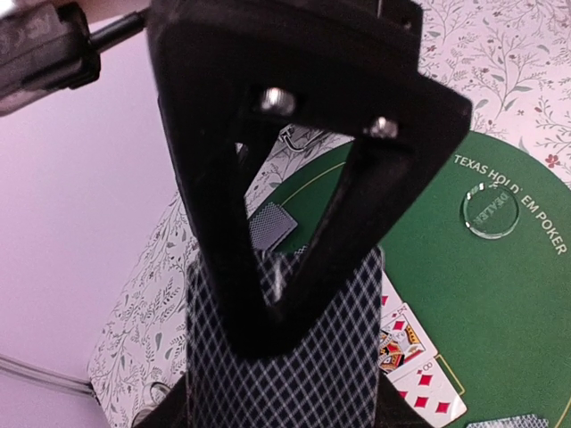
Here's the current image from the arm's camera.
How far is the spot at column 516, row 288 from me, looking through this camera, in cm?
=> 20.9 cm
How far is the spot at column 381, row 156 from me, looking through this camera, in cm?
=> 5.9 cm
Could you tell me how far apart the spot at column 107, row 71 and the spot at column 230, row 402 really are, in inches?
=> 24.1 in
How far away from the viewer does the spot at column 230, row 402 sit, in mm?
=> 60 mm
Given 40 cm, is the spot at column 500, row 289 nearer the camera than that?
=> yep
